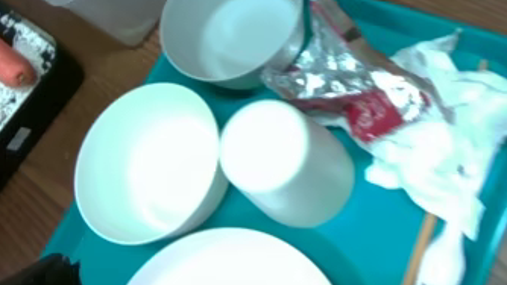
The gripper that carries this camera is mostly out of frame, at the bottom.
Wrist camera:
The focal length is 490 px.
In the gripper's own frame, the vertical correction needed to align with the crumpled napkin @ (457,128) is 0.073 m down.
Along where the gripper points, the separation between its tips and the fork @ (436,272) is 0.161 m.
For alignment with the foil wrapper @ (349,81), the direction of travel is right.
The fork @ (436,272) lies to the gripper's right.
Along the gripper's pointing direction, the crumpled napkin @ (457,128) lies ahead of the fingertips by 0.206 m.
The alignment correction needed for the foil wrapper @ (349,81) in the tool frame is 0.025 m right and 0.048 m down.
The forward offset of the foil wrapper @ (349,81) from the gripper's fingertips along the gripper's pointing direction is 0.222 m.
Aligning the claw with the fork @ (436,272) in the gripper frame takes 0.078 m right and 0.150 m down.
